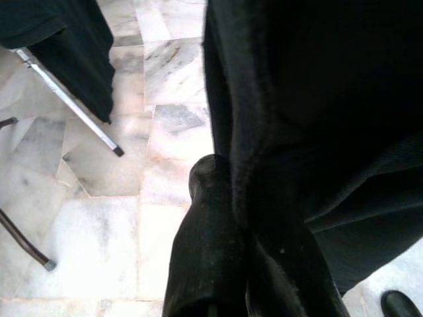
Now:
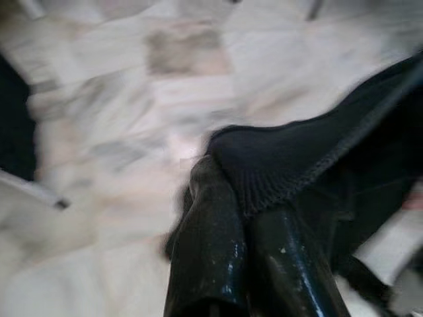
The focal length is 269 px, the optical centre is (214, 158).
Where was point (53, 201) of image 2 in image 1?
[113, 147]
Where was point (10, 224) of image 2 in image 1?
[75, 157]
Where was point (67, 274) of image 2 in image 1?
[109, 215]
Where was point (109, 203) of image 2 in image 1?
[159, 162]
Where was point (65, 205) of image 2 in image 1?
[122, 153]
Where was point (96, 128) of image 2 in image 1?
[165, 88]
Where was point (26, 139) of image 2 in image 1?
[103, 83]
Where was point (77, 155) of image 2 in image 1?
[142, 110]
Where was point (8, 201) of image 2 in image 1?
[78, 137]
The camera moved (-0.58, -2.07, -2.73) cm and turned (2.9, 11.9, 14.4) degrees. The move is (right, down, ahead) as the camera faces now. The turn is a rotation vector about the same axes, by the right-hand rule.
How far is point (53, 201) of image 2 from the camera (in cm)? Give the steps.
Match in image 1: (113, 147)
Lens distortion: small
With the camera's turn undone = (113, 147) rotated by (-2.9, -11.9, -14.4) degrees = (45, 196)
Disparity in x = 45 − 53 = -8 px, too small to triangulate
Depth ≈ 80.9 cm
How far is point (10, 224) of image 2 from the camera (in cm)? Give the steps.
Match in image 1: (75, 157)
Lens distortion: small
With the camera's turn undone = (75, 157) rotated by (-2.9, -11.9, -14.4) degrees = (1, 219)
Disparity in x = 1 − 10 = -9 px, too small to triangulate
Depth ≈ 83.6 cm
